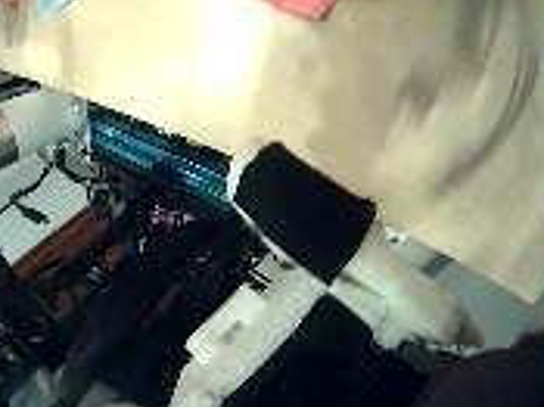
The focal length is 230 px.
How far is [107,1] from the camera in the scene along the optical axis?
0.13m

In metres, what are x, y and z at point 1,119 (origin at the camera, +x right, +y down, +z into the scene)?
(-0.337, -0.099, 0.150)

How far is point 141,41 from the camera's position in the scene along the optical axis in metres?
0.15

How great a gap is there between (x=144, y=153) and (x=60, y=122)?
0.15 m

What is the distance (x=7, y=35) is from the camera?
0.14 meters

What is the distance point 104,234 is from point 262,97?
0.22m

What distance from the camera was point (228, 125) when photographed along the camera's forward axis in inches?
7.61

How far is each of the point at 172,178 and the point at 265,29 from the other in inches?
9.44

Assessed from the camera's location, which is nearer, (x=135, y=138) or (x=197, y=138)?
(x=197, y=138)

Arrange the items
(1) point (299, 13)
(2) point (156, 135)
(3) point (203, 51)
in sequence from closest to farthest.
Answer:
(1) point (299, 13) < (3) point (203, 51) < (2) point (156, 135)

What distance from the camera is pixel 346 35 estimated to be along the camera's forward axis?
0.14m

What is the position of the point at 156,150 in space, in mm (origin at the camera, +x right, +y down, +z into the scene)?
(-157, -72, 293)

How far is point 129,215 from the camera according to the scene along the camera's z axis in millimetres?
245

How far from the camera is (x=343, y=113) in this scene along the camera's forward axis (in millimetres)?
169

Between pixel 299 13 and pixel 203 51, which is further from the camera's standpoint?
pixel 203 51

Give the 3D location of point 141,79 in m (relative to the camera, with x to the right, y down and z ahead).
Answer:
(-0.118, -0.120, 0.178)

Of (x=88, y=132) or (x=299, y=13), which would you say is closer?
(x=299, y=13)

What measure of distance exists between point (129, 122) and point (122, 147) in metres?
0.05

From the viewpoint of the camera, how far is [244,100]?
0.18 meters

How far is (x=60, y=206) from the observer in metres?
1.28

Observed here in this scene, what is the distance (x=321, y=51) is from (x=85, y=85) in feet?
0.85

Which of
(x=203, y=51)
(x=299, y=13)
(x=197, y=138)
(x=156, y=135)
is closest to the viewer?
(x=299, y=13)

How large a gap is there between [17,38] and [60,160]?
241 mm
